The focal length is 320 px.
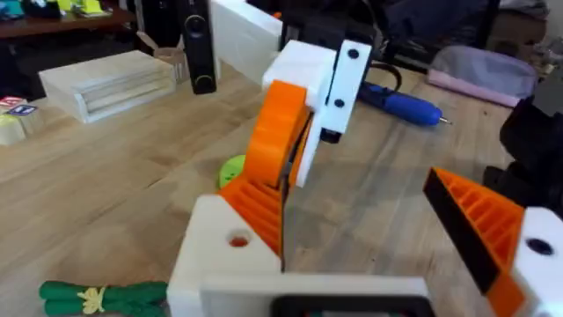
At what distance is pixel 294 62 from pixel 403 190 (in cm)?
33.2

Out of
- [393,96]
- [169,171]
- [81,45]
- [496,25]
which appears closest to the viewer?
[169,171]

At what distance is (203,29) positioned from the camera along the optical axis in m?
0.314

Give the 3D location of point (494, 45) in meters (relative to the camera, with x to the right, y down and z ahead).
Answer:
(1.202, -0.647, 1.784)

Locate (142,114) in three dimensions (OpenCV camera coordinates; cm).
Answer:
(-23.8, -8.1, 55.9)

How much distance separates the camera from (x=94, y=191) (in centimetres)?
39.9

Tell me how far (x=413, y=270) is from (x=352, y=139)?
0.870ft

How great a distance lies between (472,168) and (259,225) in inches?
20.77

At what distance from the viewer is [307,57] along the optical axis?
20.2 centimetres

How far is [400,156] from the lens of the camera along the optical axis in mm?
537

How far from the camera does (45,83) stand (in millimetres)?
530

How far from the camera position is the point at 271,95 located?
0.172 metres

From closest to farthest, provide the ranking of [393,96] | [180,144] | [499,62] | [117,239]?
[117,239] → [180,144] → [393,96] → [499,62]

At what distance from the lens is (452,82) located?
78.0cm

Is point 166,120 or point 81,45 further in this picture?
point 81,45

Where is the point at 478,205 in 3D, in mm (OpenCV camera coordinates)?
(83, 18, 132)

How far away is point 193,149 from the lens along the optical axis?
49.2 cm

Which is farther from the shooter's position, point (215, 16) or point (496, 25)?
point (496, 25)

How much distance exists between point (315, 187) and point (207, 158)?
0.166 metres

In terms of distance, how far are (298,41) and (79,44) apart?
10.551 feet

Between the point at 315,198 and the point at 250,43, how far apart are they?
8.83 inches

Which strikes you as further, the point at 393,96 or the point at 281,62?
the point at 393,96

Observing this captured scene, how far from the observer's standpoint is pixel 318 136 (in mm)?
252
